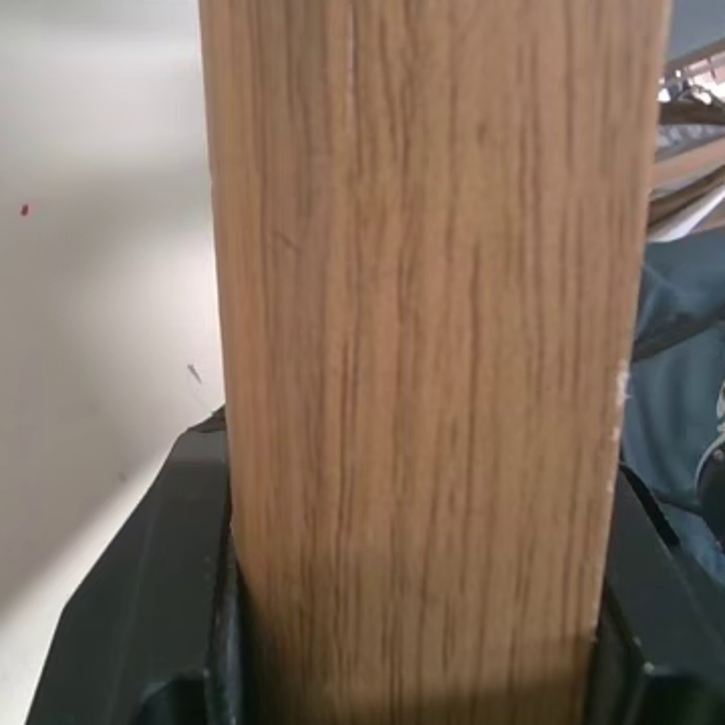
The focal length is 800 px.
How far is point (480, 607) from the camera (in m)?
0.06
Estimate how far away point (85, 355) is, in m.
0.23
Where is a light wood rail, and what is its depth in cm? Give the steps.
Position in the image: (431, 337)
Endpoints: (224, 358), (627, 358)
Size in pixels = 627 - 224 = 403 px
Real size ≈ 3.0 cm
Depth = focal length × real size / size in pixels = 800 × 3.0 / 403 = 6.0 cm
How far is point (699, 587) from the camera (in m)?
0.06
